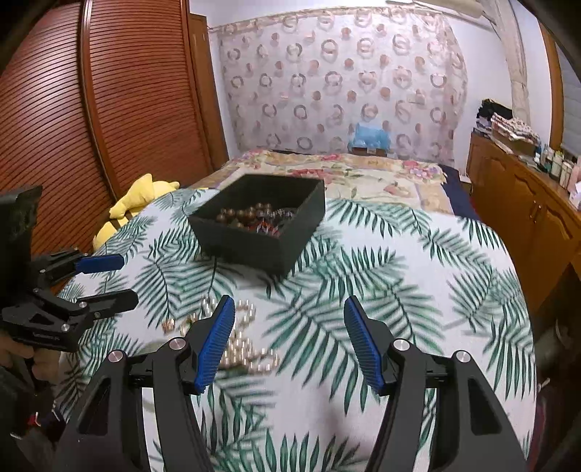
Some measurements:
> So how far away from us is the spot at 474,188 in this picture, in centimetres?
140.5 centimetres
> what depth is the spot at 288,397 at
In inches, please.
5.5 inches
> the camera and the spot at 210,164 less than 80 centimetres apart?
No
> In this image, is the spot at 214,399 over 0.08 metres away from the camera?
Yes
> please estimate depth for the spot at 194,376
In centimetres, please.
6.3 centimetres
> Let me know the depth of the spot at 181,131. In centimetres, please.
107.3 centimetres
